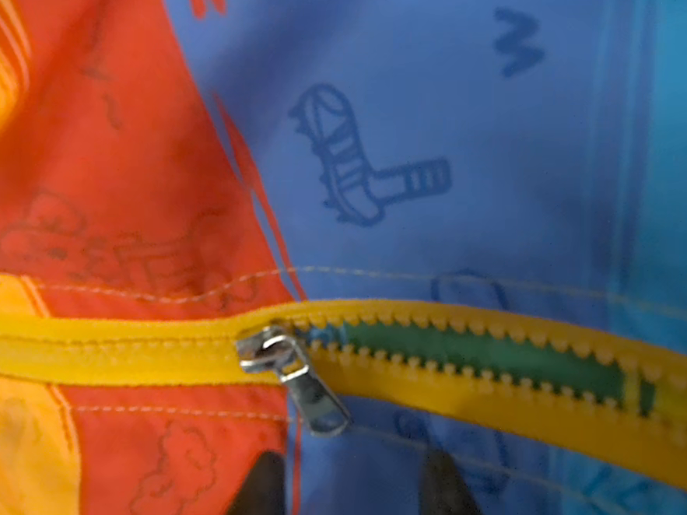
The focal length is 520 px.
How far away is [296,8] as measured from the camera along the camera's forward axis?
0.224ft

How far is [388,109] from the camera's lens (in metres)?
0.071

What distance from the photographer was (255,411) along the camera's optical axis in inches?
4.18

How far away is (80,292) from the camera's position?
4.19 inches

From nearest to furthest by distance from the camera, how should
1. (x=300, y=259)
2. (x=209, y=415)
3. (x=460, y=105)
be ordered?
(x=460, y=105), (x=300, y=259), (x=209, y=415)

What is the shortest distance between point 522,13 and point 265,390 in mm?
76

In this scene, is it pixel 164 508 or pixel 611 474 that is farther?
pixel 164 508

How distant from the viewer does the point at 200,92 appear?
7.9 cm

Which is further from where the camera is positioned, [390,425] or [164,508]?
[164,508]

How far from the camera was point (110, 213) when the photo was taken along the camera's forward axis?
0.093 metres

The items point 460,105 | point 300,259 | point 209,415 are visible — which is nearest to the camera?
point 460,105

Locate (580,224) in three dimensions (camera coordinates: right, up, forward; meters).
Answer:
(0.031, 0.004, 0.069)

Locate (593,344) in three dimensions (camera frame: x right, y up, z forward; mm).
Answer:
(35, -11, 74)

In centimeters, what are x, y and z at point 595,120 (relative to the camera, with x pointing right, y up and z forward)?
(3.0, 1.6, 6.1)

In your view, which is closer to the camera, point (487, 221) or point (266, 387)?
point (487, 221)

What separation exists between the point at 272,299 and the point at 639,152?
0.062 m

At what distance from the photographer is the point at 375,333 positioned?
0.088 metres

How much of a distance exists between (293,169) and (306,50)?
1.8cm

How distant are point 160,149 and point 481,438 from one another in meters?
0.068

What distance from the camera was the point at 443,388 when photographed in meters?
0.085

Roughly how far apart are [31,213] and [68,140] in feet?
0.054

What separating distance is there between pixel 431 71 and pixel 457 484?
0.059 meters

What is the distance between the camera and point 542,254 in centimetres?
7.3
